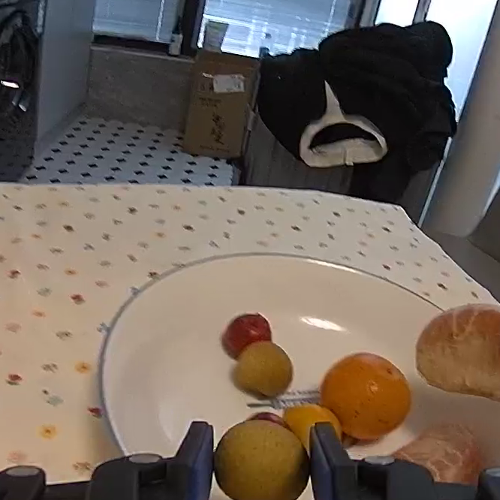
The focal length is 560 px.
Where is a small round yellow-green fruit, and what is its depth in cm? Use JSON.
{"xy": [263, 371], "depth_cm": 26.8}
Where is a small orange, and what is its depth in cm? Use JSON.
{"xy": [364, 389], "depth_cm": 24.9}
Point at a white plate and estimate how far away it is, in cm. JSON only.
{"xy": [164, 365], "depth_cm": 26.0}
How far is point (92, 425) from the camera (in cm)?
24.3
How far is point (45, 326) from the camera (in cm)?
28.8
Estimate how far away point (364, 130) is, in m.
1.109
